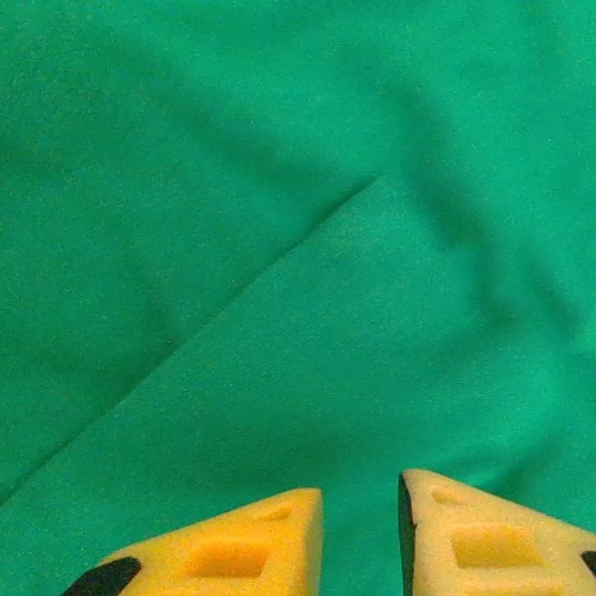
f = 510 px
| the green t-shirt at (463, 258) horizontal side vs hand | Right |
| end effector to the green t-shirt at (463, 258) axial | 5.4 centimeters |
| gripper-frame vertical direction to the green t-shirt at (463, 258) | Up |
